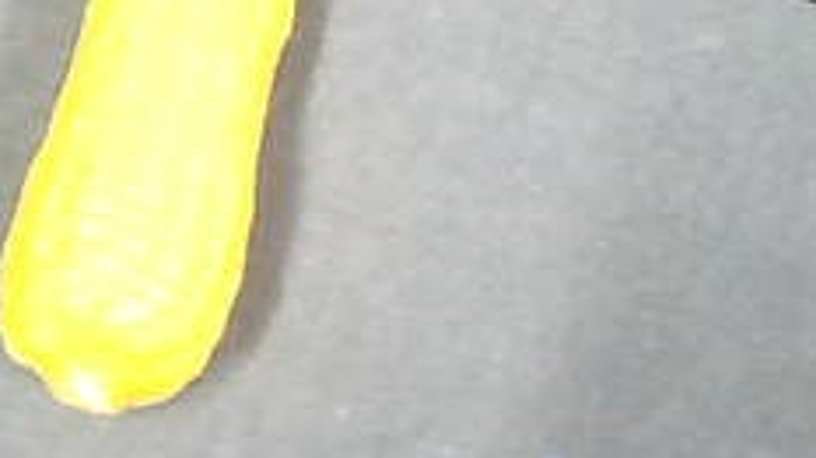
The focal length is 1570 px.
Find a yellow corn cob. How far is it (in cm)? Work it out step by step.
Position in the image: (124, 246)
Edges: (65, 84), (256, 144)
Span in the image = √((256 − 65)² + (144 − 84)²) = 200 px
True span ≈ 3.9 cm
Distance = focal length × true span / span in the image = 1570 × 3.9 / 200 = 30.6 cm
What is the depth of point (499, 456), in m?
0.34
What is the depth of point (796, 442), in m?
0.35
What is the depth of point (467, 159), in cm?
35.8
